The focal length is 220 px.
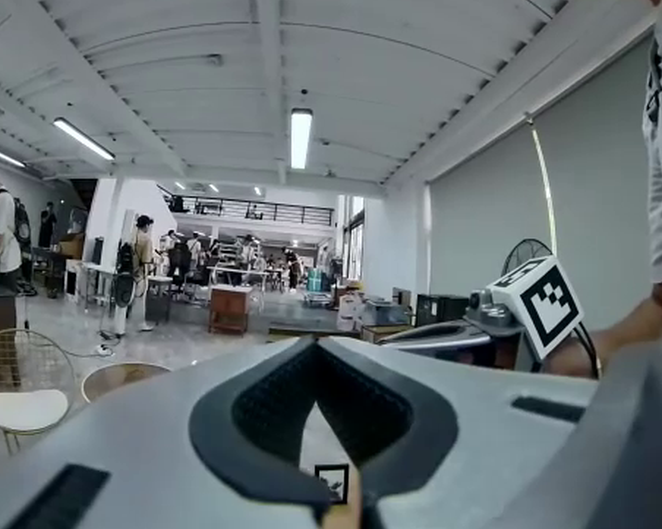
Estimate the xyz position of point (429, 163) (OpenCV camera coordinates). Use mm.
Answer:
(1365, -1328, 2672)

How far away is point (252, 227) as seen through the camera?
198.88 inches

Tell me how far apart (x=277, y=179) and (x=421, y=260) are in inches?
109.17

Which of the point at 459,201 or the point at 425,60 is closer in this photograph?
the point at 425,60

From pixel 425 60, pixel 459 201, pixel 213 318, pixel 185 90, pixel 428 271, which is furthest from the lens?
pixel 213 318

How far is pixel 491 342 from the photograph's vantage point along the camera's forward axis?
175 mm

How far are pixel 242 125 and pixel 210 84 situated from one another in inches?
29.96

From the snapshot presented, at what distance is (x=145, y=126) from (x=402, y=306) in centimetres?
432.3

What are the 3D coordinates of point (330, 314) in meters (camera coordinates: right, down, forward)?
(-0.011, 1.077, 4.788)

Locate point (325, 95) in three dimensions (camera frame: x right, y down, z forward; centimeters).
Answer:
(-3.1, -166.4, 180.9)

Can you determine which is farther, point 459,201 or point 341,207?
point 341,207

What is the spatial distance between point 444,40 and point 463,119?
3.107 ft

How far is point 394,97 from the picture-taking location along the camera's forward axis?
1780 mm

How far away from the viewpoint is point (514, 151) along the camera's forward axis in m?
1.55

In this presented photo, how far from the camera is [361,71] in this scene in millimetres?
1472

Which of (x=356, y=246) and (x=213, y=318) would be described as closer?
(x=213, y=318)

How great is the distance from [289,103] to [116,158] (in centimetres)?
392.3

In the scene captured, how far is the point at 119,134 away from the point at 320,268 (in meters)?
5.06

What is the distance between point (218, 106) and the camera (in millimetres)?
1902

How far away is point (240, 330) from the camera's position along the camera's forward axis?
11.953 feet

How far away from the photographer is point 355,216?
210.37 inches

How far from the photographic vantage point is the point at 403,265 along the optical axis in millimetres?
3415

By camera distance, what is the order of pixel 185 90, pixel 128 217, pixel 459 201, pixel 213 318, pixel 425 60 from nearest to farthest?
pixel 425 60 < pixel 185 90 < pixel 459 201 < pixel 213 318 < pixel 128 217
